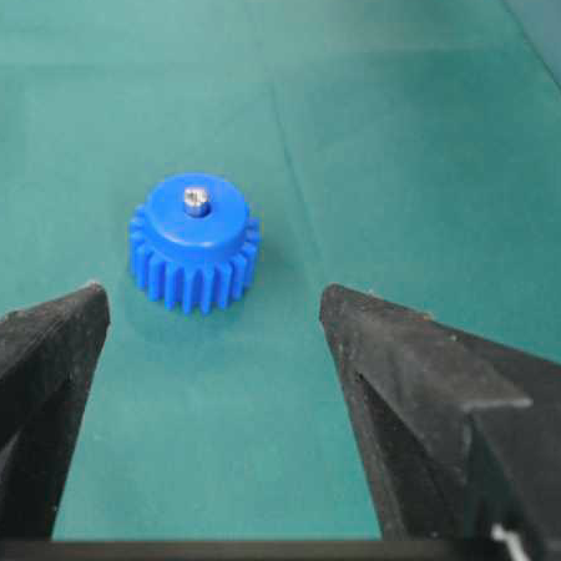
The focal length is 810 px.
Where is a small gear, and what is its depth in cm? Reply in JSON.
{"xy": [195, 236], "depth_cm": 38.1}
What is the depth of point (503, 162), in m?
0.501
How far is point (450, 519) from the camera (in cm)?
11.5
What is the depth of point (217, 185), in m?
0.406
